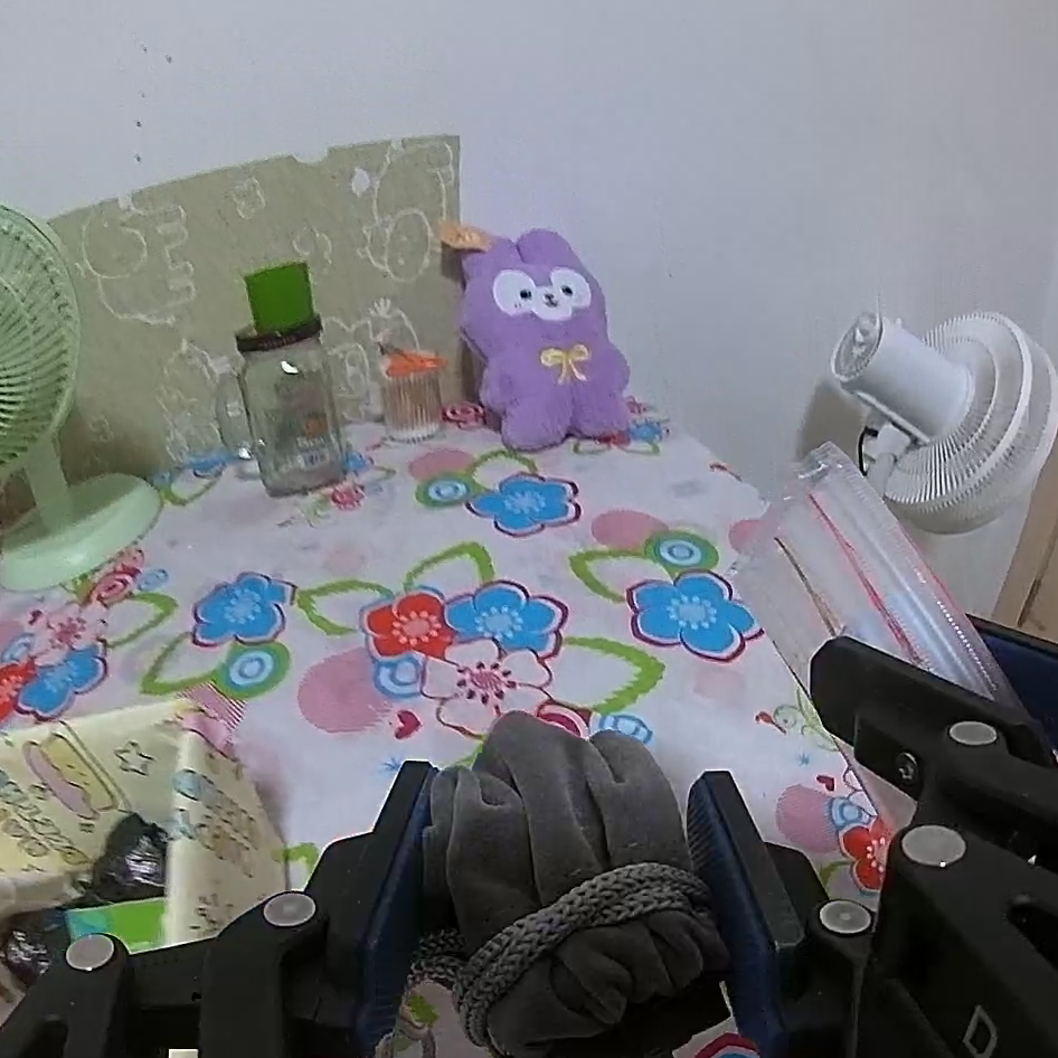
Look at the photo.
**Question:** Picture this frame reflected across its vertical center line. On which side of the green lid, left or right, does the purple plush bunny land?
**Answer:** Left

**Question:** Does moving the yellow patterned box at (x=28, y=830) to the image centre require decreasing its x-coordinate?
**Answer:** No

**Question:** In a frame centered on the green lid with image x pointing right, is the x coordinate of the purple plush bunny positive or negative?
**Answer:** Positive

